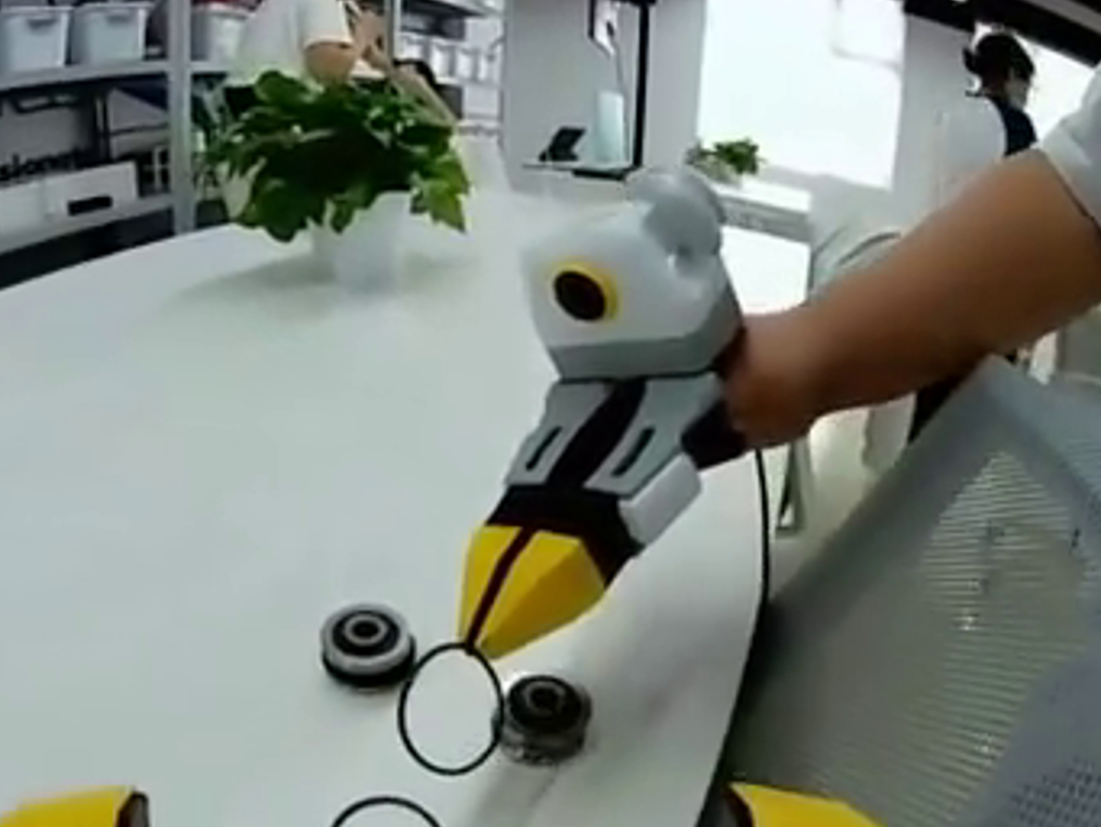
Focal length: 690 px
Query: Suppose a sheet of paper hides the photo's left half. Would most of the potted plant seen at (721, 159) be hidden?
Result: no
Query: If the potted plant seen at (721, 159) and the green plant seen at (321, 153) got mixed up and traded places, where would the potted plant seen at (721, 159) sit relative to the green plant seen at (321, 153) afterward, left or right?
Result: left
